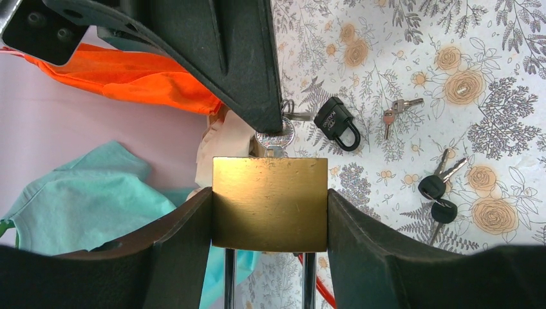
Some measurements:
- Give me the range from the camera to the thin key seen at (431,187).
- Roughly 33.4 cm
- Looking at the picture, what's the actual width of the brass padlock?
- Roughly 5.3 cm
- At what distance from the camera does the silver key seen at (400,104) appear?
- Roughly 37.4 cm
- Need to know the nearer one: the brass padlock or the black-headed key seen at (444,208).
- The brass padlock
